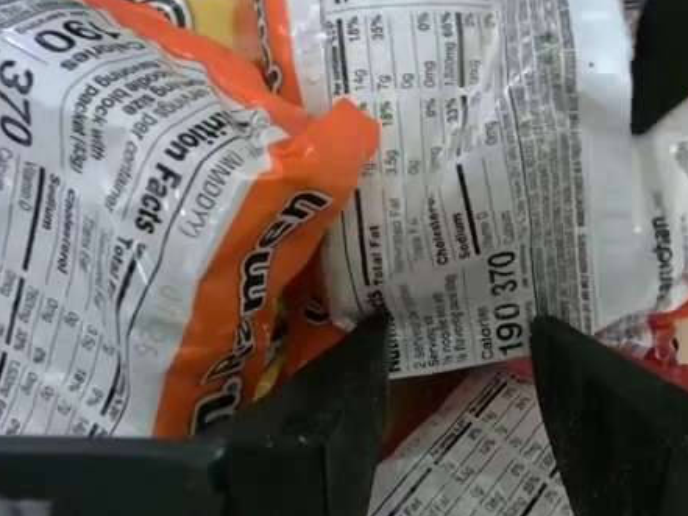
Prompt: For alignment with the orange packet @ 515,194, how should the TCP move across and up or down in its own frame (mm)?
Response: 12 millimeters to the right, then 29 millimeters up

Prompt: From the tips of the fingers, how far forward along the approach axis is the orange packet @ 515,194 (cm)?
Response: 0.8 centimeters

